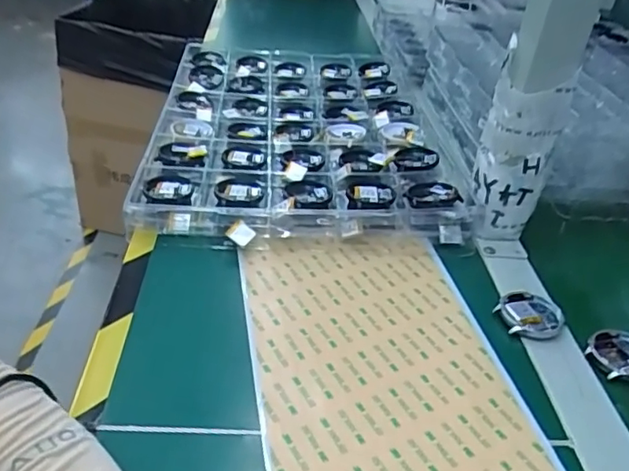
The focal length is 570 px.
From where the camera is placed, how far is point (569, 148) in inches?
21.01

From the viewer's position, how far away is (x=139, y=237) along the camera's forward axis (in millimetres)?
475

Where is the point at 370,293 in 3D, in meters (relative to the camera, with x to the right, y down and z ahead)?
(0.043, 0.045, 0.446)

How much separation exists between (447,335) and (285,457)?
153mm

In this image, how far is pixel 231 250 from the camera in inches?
18.74

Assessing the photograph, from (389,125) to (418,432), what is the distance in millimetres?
390

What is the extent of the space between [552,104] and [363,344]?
8.97 inches

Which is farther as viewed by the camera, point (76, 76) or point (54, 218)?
point (54, 218)

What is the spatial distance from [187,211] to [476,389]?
0.261 m

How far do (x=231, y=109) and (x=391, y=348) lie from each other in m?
0.381

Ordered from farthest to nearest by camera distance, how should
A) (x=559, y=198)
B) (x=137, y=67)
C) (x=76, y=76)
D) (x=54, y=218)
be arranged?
(x=54, y=218), (x=76, y=76), (x=137, y=67), (x=559, y=198)

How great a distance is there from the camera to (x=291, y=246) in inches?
19.06

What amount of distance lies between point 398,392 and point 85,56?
1.284 m

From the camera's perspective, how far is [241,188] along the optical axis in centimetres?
52.2

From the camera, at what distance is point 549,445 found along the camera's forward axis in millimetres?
349

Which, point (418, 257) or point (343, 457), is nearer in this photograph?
point (343, 457)

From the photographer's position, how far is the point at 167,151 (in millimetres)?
563

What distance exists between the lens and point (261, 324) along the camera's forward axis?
1.347 ft

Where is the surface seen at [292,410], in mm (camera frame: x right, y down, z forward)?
(-13, 108, 352)

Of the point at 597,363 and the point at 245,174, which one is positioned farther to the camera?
the point at 245,174

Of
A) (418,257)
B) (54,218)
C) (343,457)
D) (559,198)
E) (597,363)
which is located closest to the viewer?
(343,457)

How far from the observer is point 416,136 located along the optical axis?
0.614m

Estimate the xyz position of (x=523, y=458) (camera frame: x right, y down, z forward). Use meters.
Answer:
(0.120, 0.129, 0.339)
